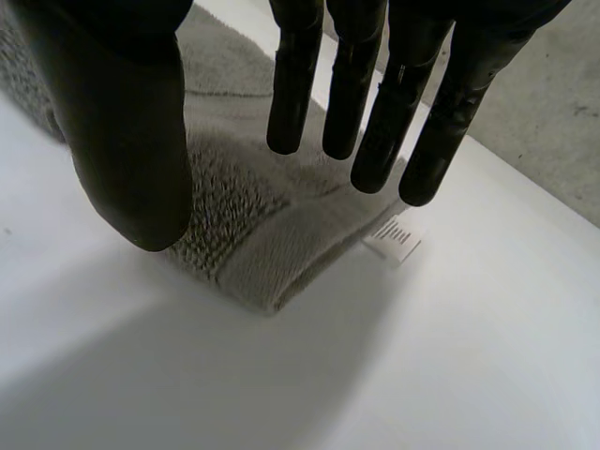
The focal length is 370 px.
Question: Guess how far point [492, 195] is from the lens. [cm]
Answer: 43.2 cm

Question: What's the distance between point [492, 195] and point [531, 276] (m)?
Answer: 0.113 m

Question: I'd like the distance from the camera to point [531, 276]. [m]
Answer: 0.356 m

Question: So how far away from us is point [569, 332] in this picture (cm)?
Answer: 32.7 cm

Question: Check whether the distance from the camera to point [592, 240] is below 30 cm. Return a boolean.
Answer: False

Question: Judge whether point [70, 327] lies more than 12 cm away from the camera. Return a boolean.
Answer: True

